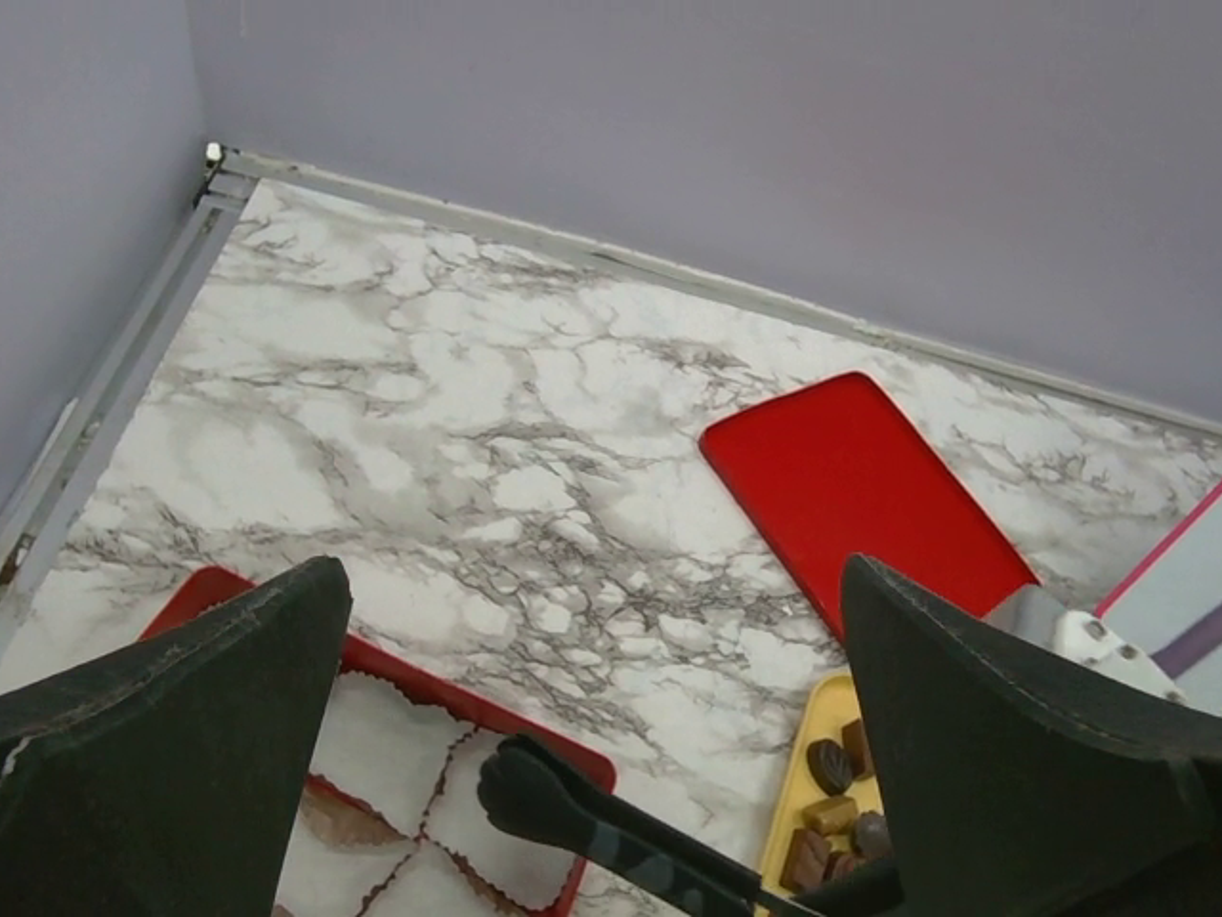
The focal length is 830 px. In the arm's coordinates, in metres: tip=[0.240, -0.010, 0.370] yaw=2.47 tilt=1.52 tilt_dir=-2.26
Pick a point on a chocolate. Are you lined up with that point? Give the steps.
Chocolate: at (829, 765)
Spot straight below the gripper: (408, 905)
Offset right in the picture ≈ 0.246 m
Offset up in the picture ≈ 0.088 m
Picture right, in the arm's axes = (cos(yaw), sin(yaw)) = (cos(2.47), sin(2.47)) = (-0.783, 0.622)
Picture up, in the arm's axes = (-sin(yaw), cos(yaw)) = (-0.622, -0.783)
Move = offset right * picture right + offset up * picture up = 0.246 * (-0.783, 0.622) + 0.088 * (-0.622, -0.783) = (-0.247, 0.084) m
Target = tip + move = (0.240, -0.010) + (-0.247, 0.084) = (-0.007, 0.074) m
Distance to move = sqrt((-0.247)^2 + 0.084^2) = 0.261 m
Lined up (within 0.02 m)? 0.261 >= 0.02, so no
